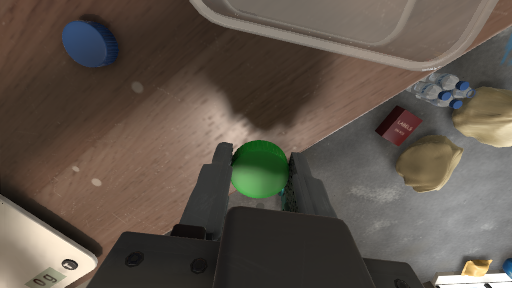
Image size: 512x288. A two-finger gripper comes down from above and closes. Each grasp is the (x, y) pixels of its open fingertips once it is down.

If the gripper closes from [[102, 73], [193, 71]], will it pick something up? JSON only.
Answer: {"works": false, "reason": "finger_hits_object"}

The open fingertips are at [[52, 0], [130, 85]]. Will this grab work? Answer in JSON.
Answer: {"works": true}

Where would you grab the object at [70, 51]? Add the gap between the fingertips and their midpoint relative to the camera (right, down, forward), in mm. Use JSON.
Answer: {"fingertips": [[82, 3], [107, 79]], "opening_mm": 54, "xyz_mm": [-126, -78, 171]}

